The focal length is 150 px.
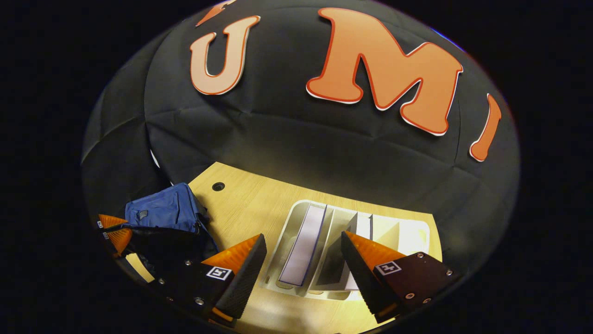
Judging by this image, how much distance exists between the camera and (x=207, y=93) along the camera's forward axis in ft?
1.13

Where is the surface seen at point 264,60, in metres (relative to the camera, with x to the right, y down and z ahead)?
(-0.076, -0.288, 0.247)

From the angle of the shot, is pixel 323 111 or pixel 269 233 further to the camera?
pixel 269 233

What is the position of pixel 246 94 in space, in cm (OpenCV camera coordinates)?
(-13.5, -22.9, 33.1)

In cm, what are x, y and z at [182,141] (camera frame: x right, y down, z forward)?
(-49.5, -14.2, 49.1)

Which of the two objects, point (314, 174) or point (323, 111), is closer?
point (323, 111)

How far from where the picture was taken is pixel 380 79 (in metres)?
0.21

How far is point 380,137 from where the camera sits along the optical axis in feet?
1.05

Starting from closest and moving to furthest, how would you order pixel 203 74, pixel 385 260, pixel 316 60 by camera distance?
1. pixel 385 260
2. pixel 316 60
3. pixel 203 74

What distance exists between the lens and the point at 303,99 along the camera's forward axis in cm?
30.7

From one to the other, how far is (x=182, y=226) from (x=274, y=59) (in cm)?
50.3

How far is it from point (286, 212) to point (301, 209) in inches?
7.41

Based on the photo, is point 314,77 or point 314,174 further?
point 314,174

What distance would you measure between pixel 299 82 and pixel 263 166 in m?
0.38

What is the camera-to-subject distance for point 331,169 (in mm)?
463

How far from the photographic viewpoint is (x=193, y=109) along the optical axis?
1.315ft

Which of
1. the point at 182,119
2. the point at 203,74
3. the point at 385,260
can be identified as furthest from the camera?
the point at 182,119

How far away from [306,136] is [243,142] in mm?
230

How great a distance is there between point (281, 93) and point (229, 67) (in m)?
0.17

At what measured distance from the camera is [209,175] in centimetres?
58.2

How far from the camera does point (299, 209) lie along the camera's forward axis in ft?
1.01

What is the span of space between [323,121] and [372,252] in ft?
1.07

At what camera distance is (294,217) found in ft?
1.01
